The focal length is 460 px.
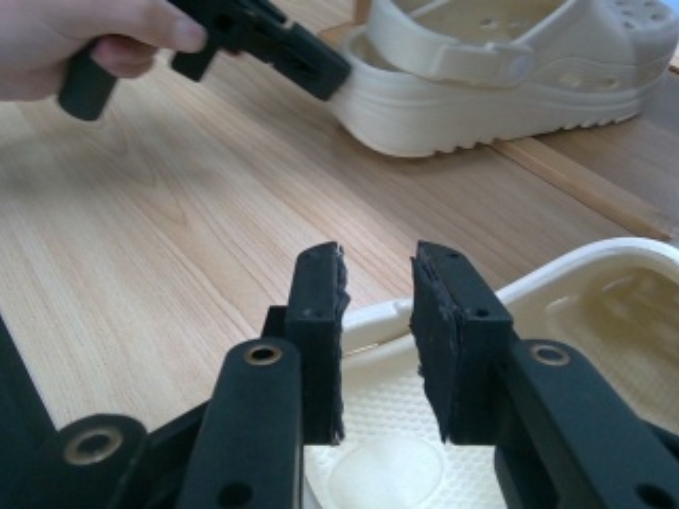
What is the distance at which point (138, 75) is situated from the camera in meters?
0.240

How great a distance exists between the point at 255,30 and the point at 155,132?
13.4cm

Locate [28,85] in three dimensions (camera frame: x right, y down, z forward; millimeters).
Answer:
(-156, -85, 229)

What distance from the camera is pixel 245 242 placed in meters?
0.259

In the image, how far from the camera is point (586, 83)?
302 mm

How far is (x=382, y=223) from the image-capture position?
0.272 meters

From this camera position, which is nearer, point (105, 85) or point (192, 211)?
point (105, 85)

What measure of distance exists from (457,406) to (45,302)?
0.227 meters

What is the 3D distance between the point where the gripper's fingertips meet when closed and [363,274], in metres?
0.136

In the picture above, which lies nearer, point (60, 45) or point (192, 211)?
point (60, 45)

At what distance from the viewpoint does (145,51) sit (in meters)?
0.226

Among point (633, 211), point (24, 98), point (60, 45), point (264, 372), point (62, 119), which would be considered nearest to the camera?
point (264, 372)

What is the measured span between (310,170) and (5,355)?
216 mm

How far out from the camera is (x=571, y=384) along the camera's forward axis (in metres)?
0.063

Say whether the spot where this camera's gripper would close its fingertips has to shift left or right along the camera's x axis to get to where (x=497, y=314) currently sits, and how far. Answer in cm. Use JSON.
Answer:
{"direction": "right", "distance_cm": 1.7}

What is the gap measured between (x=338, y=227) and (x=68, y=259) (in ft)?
0.486

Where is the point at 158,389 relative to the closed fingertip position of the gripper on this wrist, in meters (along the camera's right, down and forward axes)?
(-0.089, 0.054, 0.092)

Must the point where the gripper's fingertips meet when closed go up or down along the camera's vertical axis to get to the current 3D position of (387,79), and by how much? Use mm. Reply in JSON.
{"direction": "up", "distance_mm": 104}

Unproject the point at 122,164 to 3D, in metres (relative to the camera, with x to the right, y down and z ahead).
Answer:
(-0.140, -0.058, 0.296)

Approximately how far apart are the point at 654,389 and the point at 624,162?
0.554ft

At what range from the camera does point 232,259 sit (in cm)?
25.1

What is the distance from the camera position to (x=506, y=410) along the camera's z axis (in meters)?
0.073

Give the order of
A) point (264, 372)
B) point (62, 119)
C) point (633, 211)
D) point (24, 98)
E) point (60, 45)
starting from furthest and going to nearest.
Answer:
point (62, 119) > point (633, 211) > point (24, 98) > point (60, 45) > point (264, 372)

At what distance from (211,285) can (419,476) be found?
135mm

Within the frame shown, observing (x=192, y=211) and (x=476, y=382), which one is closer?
(x=476, y=382)

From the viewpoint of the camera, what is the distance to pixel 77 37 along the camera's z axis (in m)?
0.208

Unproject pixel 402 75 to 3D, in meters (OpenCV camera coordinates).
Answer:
(0.035, -0.100, 0.257)
